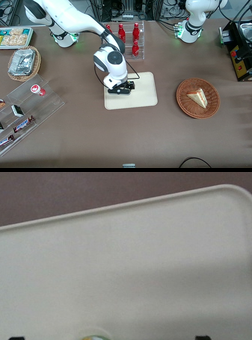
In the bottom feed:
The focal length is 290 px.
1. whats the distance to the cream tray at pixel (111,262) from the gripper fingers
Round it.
15 cm
